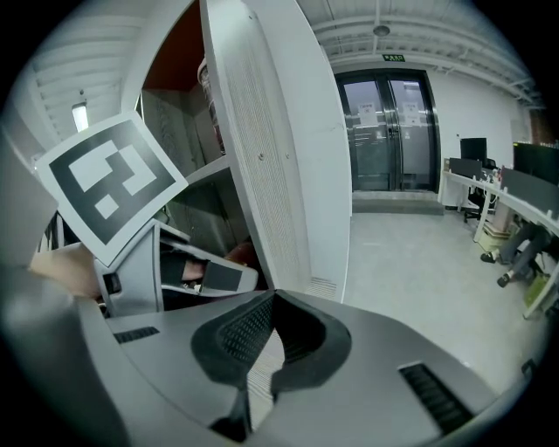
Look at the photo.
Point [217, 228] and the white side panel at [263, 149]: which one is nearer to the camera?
white side panel at [263, 149]

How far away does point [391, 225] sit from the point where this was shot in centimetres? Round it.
156

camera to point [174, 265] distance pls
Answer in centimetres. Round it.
8

